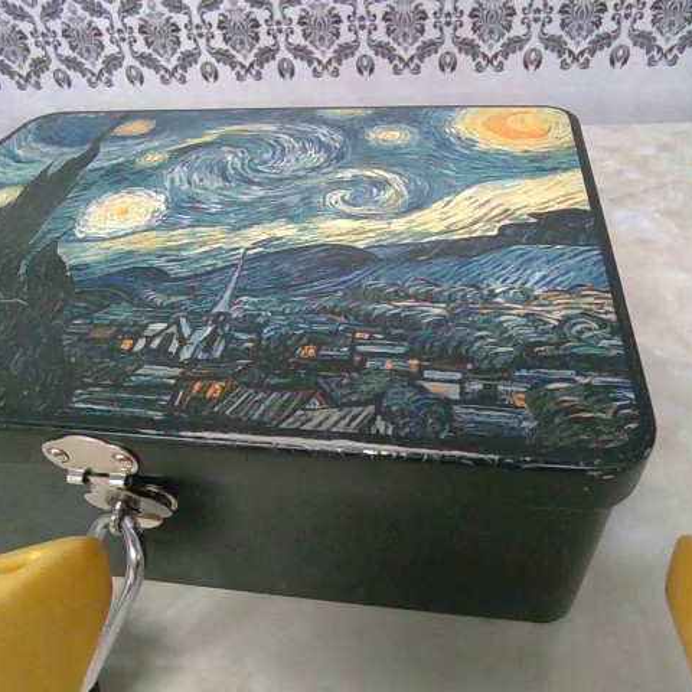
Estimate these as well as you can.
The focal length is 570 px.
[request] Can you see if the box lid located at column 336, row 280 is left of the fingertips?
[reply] Yes
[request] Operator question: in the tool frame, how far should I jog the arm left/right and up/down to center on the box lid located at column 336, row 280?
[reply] Move the gripper 0.014m to the left and 0.023m up.
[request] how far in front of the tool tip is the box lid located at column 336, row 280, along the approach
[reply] Estimated 0.080m.
